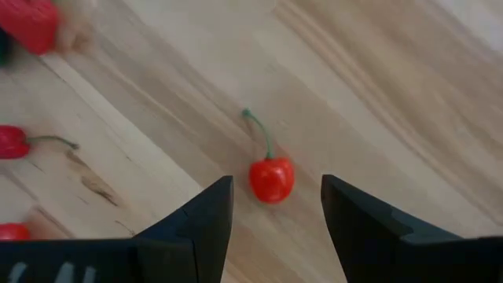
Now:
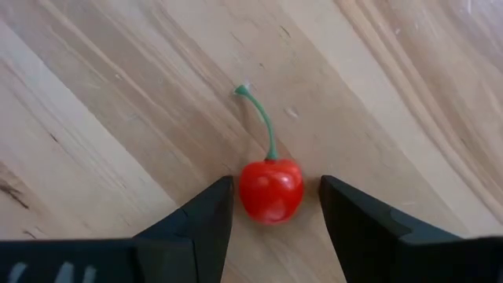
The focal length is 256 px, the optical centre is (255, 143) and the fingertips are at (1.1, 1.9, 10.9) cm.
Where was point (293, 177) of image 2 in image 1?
[285, 169]
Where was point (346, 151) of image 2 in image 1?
[328, 148]
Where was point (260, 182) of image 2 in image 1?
[262, 175]
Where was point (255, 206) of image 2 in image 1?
[260, 192]
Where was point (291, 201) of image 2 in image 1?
[285, 186]
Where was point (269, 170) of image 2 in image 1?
[268, 165]
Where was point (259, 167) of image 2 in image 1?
[261, 164]
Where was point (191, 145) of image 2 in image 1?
[216, 153]
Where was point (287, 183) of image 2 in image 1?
[281, 174]
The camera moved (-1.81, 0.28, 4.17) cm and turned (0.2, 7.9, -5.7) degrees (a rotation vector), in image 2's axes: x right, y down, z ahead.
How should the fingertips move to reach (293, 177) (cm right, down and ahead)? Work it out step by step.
Match in image 1: (285, 169)
Lens distortion: small
Without the rotation = (285, 169) rotated by (-0.2, -7.9, 5.7) degrees = (247, 171)
Disparity in x = 247 - 293 = -46 px
Pixels from centre = 247 - 255 = -8 px
Depth = (focal length × move right - pixels from centre × move ahead) / disparity = (256 × (-1.81) - (-8) × 4.17) / (-46) = (-463.36 - (-33.36)) / (-46) = -430 / (-46) = 9.3 cm
Right of the camera = (x - centre x) × depth / focal length = (293 - 255) × 9.3 / 256 = 1.4 cm
Down from the camera = (y - centre y) × depth / focal length = (177 - 143) × 9.3 / 256 = 1.2 cm
Offset = (right, down, depth) - fingertips = (1.4, 1.2, 9.3) - (1.1, 1.9, 10.9) = (0.3, -0.7, -1.6) cm
If I closed now, would that point be between the fingertips? maybe
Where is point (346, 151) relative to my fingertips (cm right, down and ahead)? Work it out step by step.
Match in image 1: (328, 148)
Lens distortion: small
Without the rotation = (328, 148) rotated by (-0.2, -7.9, 5.7) degrees = (290, 154)
Disparity in x = 290 - 346 = -56 px
Pixels from centre = 290 - 255 = 35 px
Depth = (focal length × move right - pixels from centre × move ahead) / disparity = (256 × (-1.81) - 35 × 4.17) / (-56) = (-463.36 - 145.95) / (-56) = -609.31 / (-56) = 10.9 cm
Right of the camera = (x - centre x) × depth / focal length = (346 - 255) × 10.9 / 256 = 3.9 cm
Down from the camera = (y - centre y) × depth / focal length = (151 - 143) × 10.9 / 256 = 0.3 cm
Offset = (right, down, depth) - fingertips = (3.9, 0.3, 10.9) - (1.1, 1.9, 10.9) = (2.8, -1.6, 0.0) cm
If I closed now, would that point be between the fingertips? maybe
